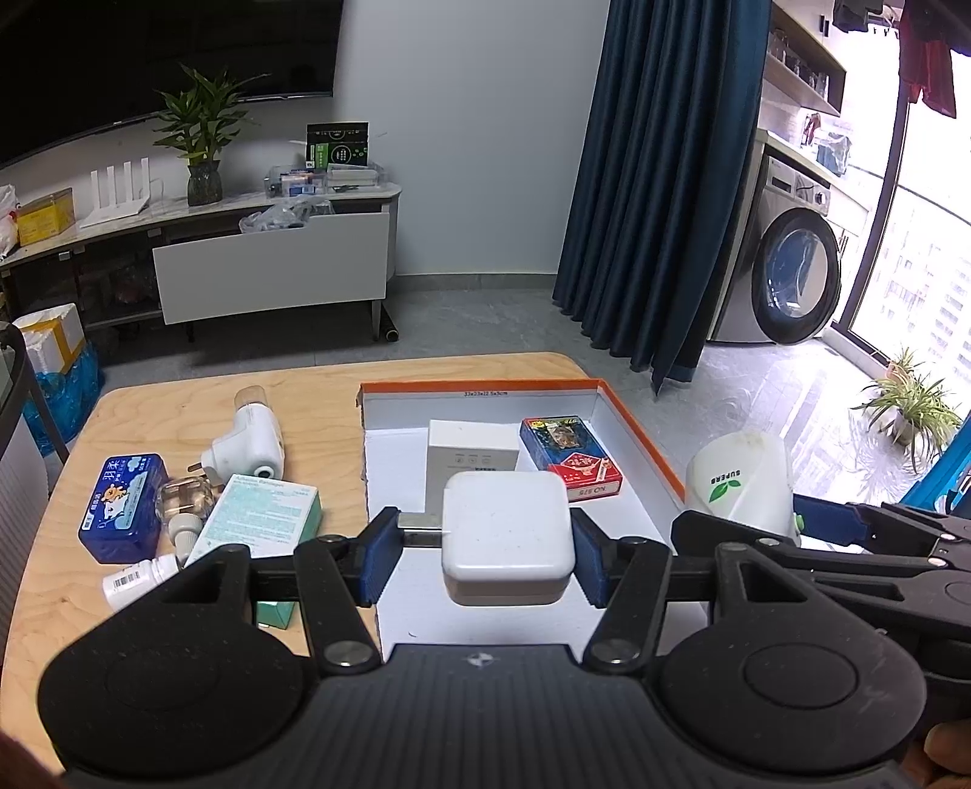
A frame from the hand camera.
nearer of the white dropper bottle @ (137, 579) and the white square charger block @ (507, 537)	the white square charger block
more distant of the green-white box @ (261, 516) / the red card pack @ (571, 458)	the red card pack
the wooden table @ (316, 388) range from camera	39.1 cm
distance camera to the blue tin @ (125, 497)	22.1 cm
